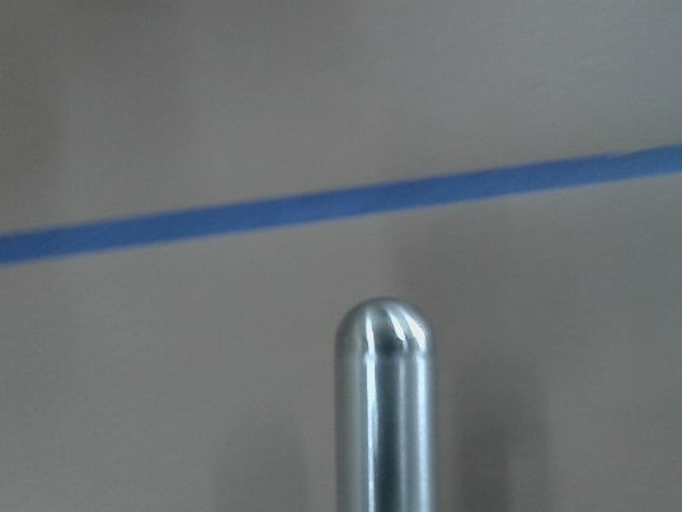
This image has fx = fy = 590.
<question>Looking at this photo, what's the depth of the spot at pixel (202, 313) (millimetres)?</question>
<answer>Maybe 196 millimeters.</answer>
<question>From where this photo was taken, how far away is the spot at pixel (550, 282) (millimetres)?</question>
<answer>Its depth is about 203 millimeters.</answer>
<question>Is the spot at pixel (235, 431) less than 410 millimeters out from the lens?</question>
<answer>Yes</answer>
